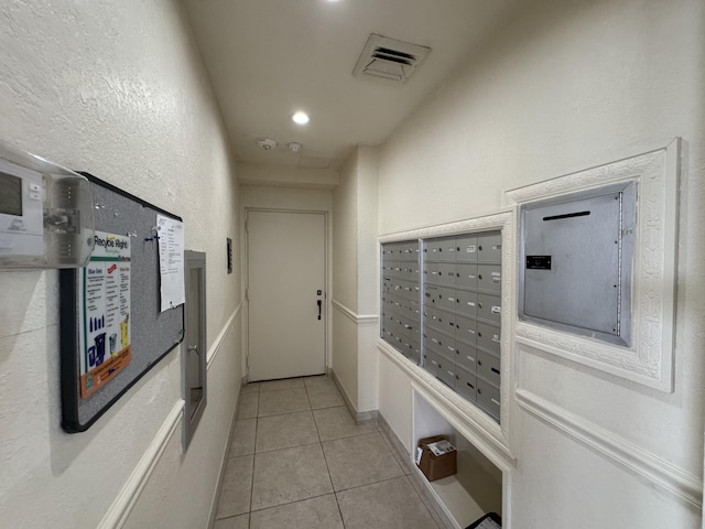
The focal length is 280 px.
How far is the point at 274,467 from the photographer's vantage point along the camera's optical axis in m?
2.02

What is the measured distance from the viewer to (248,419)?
103 inches

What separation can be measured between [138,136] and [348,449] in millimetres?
2371

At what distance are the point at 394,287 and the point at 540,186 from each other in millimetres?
1363

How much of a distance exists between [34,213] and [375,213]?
2.27m

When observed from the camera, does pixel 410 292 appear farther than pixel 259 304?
No

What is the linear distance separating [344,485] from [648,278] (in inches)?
78.5

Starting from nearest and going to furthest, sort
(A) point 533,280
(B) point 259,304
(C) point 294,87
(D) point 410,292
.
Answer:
(A) point 533,280 → (C) point 294,87 → (D) point 410,292 → (B) point 259,304

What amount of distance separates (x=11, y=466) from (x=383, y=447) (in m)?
2.30

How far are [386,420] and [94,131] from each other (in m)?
2.54

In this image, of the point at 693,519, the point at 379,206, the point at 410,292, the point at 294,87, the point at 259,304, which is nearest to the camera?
the point at 693,519

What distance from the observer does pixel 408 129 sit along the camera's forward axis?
6.57ft

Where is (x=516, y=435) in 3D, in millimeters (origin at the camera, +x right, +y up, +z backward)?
(643, -673, -1113)

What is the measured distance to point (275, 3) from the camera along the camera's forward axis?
1132mm

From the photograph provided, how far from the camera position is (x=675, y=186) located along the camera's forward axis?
0.69 meters

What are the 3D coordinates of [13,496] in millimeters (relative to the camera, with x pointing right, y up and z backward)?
(-435, -298, -364)

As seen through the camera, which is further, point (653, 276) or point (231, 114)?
point (231, 114)

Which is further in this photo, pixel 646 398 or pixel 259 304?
pixel 259 304

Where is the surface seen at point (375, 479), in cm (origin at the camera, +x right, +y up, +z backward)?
(15, -145, -191)

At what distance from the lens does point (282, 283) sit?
135 inches

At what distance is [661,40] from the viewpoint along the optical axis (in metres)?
0.72

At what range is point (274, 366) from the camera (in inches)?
135

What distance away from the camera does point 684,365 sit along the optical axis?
0.68 meters
